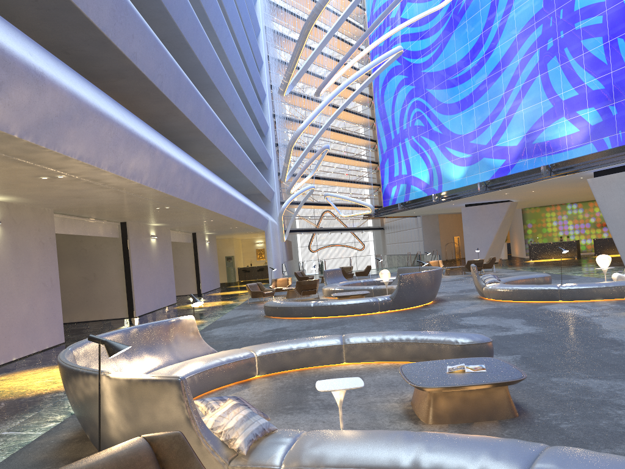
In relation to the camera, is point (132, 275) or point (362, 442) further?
point (132, 275)

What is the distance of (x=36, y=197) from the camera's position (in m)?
11.6

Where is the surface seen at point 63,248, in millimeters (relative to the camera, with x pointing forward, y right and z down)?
(19355, -8921, -148)

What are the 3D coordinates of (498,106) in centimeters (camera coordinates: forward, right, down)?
(2943, 1011, -796)

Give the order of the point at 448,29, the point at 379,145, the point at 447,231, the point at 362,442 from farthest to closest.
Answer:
the point at 447,231
the point at 379,145
the point at 448,29
the point at 362,442

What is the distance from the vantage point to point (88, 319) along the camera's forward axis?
1935 cm

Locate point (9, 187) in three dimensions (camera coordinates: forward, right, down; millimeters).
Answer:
(10066, -5639, -1213)

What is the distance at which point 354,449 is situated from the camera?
366 cm

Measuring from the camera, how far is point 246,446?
12.2 feet

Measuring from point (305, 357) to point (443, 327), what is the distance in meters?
4.05

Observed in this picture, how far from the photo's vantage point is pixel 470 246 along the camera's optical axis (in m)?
36.4

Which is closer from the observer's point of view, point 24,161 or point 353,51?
point 24,161

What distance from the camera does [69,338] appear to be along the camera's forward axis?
1480 cm

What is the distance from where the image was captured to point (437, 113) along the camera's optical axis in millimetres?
35554

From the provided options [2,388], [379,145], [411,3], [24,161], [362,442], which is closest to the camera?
[362,442]

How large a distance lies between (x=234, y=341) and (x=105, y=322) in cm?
888

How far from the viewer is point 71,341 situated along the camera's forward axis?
46.2 feet

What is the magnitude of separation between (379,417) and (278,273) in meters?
33.7

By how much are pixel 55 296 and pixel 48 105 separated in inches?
314

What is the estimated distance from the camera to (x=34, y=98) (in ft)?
21.6

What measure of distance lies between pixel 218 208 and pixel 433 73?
22542 mm

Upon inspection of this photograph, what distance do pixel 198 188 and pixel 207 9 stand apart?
896cm

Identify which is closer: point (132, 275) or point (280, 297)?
point (132, 275)
